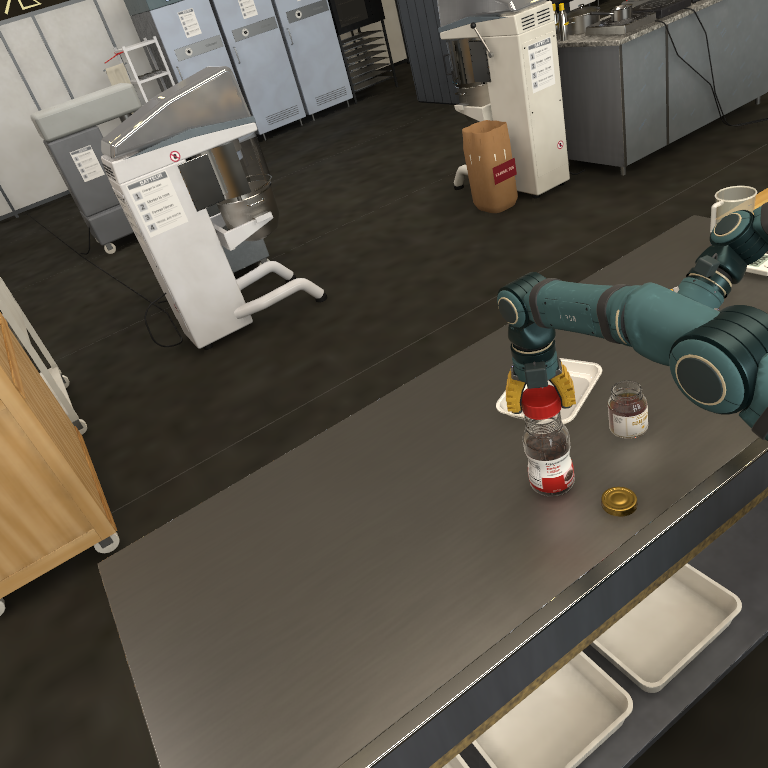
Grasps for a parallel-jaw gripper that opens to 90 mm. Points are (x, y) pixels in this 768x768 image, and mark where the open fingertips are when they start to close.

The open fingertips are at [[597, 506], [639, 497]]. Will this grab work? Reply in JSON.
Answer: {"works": true}

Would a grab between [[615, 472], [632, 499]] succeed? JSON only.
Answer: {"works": false, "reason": "finger_hits_object"}

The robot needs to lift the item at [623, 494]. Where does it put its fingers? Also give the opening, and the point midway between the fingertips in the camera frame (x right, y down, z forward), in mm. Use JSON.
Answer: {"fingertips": [[595, 503], [643, 503]], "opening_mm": 78, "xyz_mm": [402, 204, 1123]}

